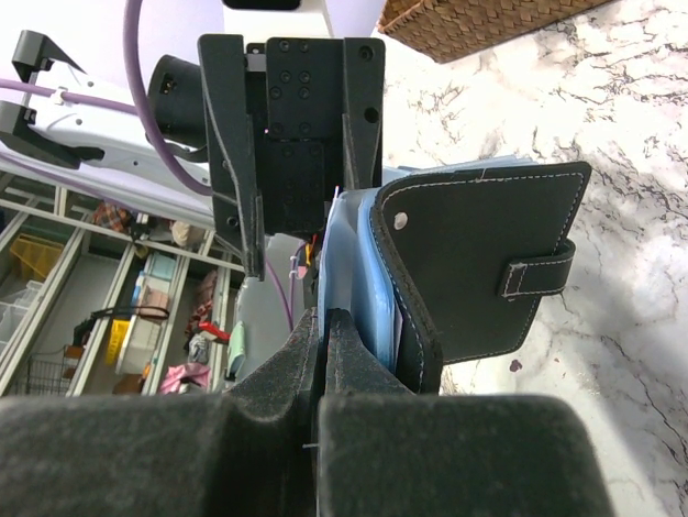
Query: In the actual world, pixel (290,66) is how far from pixel (401,157)?
Result: Around 29.9 cm.
Query: For the log: distance between pixel (70,365) and pixel (525,239)?
Result: Approximately 251.6 cm.
Query: Which of pixel (608,243) and pixel (417,220) is at the greater distance from the camera?
Result: Pixel (608,243) sits farther back.
Query: How far is pixel (401,157) from me, looking through this camera?
Result: The depth is 49.3 cm.
Query: Which object lies further away from the lens, pixel (290,66) or pixel (70,365)?
Result: It's pixel (70,365).
Query: how much further back is pixel (377,84) compared to pixel (525,239)
Result: That's about 5.3 cm.
